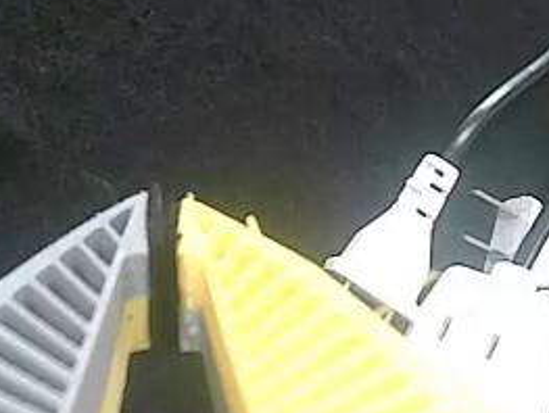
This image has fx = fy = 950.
Prompt: Measure the straight-line distance from the surface at <520, 366> to the surface at <213, 186>. Give it in cm.
Response: 7.9

Prompt: Give me the depth of the surface at <249, 53>. Give it in cm.
Response: 22.6

Prompt: How much distance separates the camera from the surface at <520, 366>, in cm?
Response: 21.9

Prompt: Can you estimate how far the surface at <351, 288> is from the surface at <134, 17>, in cm?
Response: 7.9

Prompt: Depth reading at the surface at <537, 99>, in cm?
Response: 26.6

Prompt: Estimate the camera's range to the surface at <391, 399>. Give it in cm.
Response: 9.8

